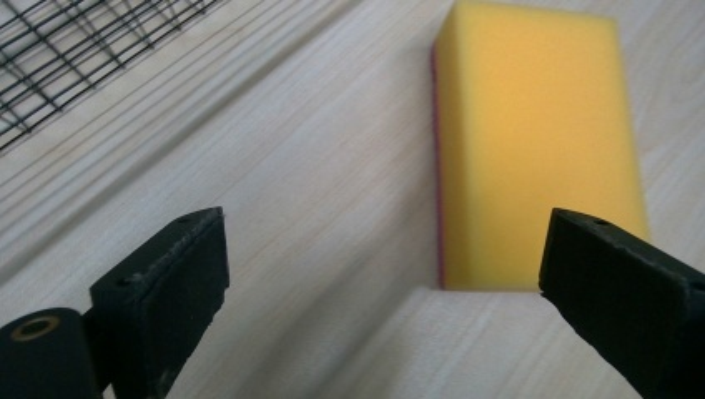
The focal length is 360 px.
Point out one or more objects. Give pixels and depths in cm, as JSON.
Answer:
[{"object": "sponge", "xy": [536, 142], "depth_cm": 12.9}]

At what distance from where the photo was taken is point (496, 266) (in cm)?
11.9

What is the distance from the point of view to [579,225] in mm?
80

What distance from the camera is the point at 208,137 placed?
0.463 feet

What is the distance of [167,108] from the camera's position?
14.1cm

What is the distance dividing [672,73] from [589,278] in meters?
0.179

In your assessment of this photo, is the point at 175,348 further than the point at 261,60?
No

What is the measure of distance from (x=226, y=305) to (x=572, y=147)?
0.455 feet

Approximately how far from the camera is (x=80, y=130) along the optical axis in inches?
5.26

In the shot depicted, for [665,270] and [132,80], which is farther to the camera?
[132,80]

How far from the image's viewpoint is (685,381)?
61 millimetres

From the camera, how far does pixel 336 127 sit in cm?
15.1

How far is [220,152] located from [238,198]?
20 mm

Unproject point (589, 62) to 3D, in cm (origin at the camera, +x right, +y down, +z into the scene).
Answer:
(9.3, -5.4, 14.0)

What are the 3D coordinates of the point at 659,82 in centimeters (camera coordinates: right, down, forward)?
(15.8, -6.0, 18.4)

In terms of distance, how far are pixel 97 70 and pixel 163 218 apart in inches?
2.55

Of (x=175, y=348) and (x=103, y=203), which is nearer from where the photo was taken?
(x=175, y=348)

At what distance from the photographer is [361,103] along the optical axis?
15.5cm
